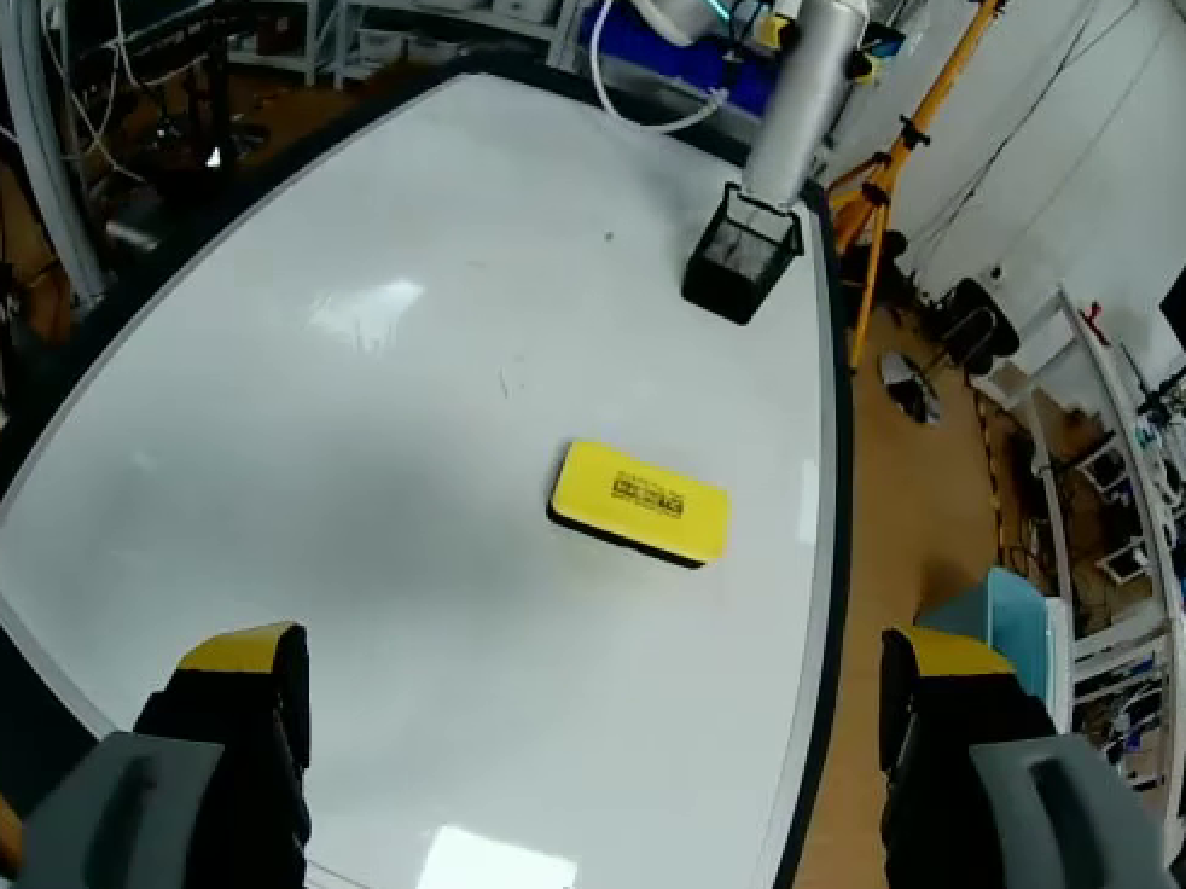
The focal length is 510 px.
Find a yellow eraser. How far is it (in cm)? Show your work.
Position in the image: (617, 498)
Opposite edges: (558, 476), (725, 532)
Span in the image = sqrt((725 - 558)^2 + (532 - 476)^2) = 176 px
Actual span: about 10.9 cm
Depth = focal length * actual span / span in the image = 510 * 10.9 / 176 = 31.6 cm
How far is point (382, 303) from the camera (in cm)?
36.5
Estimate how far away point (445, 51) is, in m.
1.821
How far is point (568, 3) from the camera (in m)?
1.495
